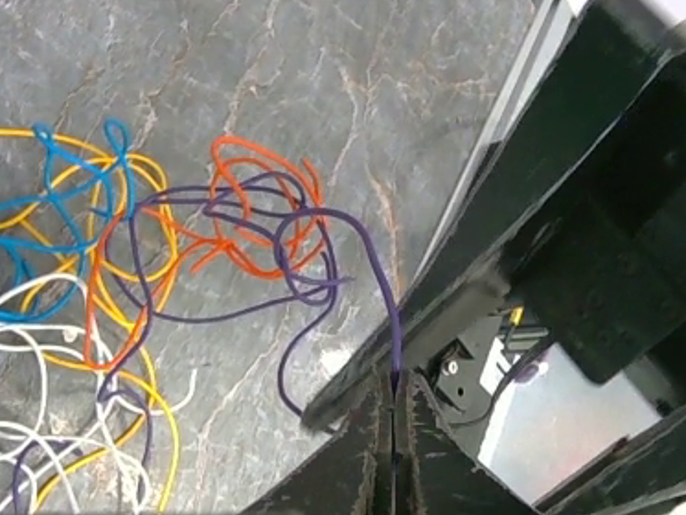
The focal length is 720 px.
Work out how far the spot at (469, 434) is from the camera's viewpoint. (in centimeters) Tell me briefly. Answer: The spot at (469, 434) lies at roughly 46.3 centimeters from the camera.
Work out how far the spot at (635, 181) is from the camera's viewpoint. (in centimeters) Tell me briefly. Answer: The spot at (635, 181) lies at roughly 15.8 centimeters from the camera.
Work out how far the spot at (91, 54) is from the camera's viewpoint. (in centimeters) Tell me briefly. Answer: The spot at (91, 54) lies at roughly 31.9 centimeters from the camera.
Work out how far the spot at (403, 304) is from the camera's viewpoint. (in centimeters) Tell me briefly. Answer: The spot at (403, 304) lies at roughly 16.9 centimeters from the camera.
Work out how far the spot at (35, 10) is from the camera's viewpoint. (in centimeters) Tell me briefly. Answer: The spot at (35, 10) lies at roughly 30.5 centimeters from the camera.
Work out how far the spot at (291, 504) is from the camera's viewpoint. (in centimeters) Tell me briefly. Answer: The spot at (291, 504) lies at roughly 7.9 centimeters from the camera.
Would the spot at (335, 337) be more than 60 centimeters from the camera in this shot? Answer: No.
